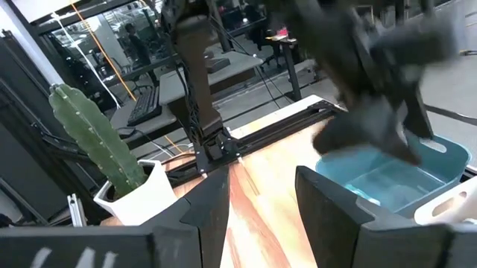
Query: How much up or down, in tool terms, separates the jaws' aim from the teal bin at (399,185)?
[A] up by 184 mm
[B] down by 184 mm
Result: [B]
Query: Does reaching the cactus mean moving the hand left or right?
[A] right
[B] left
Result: [B]
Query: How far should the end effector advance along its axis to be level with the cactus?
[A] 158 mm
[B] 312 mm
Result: [B]
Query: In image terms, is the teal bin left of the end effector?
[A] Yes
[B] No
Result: [B]
